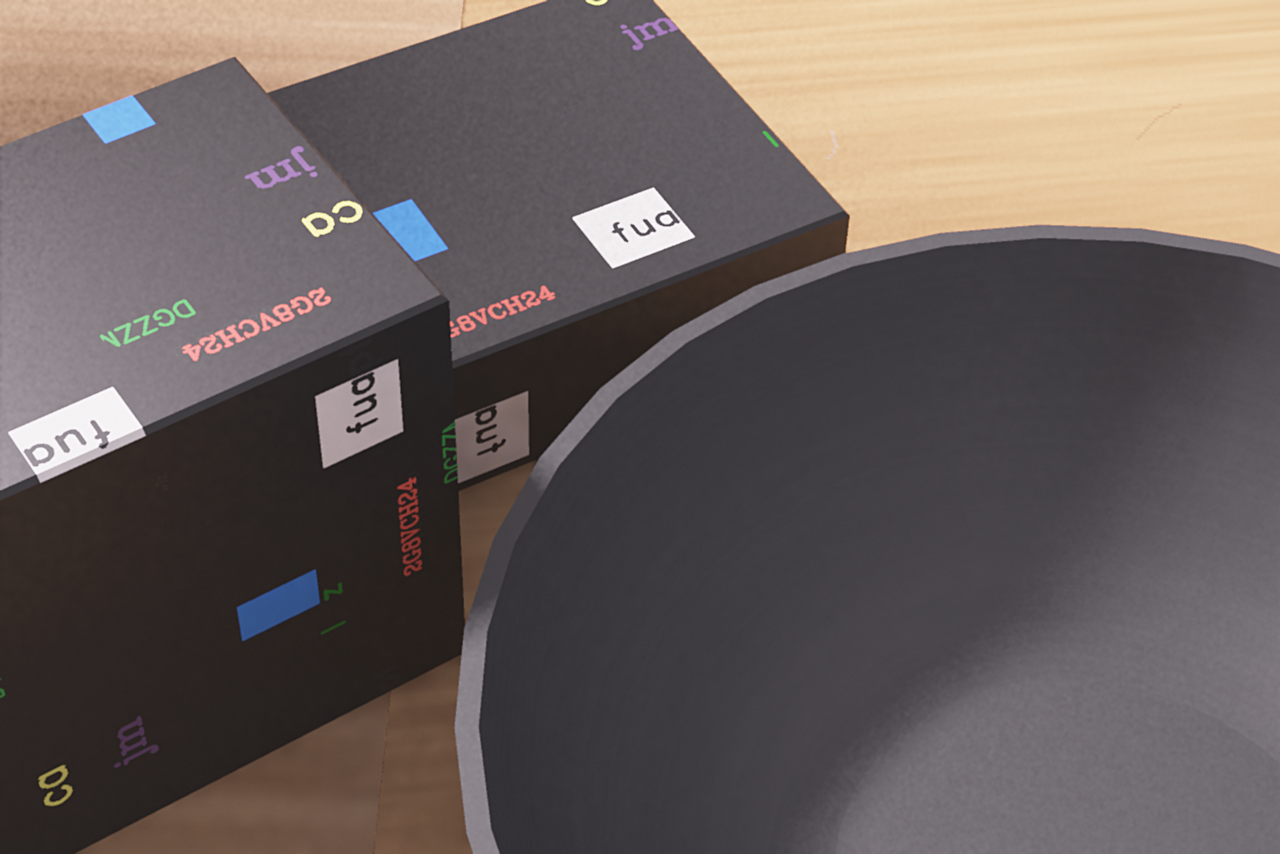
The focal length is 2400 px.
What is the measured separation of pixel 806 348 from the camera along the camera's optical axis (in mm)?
363

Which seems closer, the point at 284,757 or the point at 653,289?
the point at 284,757

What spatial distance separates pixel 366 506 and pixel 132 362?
0.142 ft

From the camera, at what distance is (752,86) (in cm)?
46.8

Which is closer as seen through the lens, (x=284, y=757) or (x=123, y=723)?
(x=123, y=723)

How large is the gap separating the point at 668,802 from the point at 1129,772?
0.071 m

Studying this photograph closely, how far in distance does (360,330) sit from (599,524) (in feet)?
0.167

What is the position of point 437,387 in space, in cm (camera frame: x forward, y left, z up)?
(32.6, 2.7, 0.5)

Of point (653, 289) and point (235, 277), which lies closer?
point (235, 277)

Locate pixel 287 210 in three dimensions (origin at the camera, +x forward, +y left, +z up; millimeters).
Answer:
(325, 48, 29)

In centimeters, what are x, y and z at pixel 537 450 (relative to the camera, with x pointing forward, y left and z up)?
(39.8, 1.7, -0.4)

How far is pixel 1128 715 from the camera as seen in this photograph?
0.364 m

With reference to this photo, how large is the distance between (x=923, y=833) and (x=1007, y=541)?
0.052 m

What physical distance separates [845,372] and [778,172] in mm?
51

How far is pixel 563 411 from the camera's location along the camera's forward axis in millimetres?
394

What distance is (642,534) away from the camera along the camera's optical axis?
1.142 feet

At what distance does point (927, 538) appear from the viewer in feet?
1.225

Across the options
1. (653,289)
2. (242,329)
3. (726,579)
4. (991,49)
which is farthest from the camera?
(991,49)

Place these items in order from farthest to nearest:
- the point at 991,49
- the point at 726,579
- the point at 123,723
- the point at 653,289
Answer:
the point at 991,49 → the point at 653,289 → the point at 726,579 → the point at 123,723

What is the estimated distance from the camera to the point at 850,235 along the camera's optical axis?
440 millimetres

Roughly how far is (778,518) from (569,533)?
42 mm

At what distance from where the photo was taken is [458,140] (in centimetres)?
40.8

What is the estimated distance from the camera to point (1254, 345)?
1.211ft
